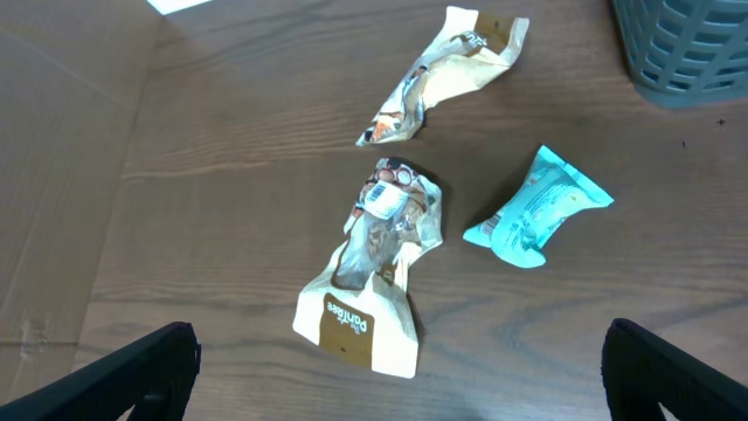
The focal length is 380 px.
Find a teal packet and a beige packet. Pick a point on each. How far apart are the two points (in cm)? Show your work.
Teal packet: at (556, 192), depth ~ 34.8 cm
Beige packet: at (354, 316), depth ~ 37.6 cm
Difference across the image ~ 22.3 cm
Depth difference = 37.6 - 34.8 = 2.8 cm
Total distance = sqrt(difference across the image**2 + depth difference**2) = sqrt(22.3**2 + 2.8**2) = 22.5 cm
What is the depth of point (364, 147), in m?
0.483
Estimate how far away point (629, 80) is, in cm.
40.0
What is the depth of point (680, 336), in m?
0.322
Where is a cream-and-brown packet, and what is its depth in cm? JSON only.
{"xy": [471, 53], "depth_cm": 40.6}
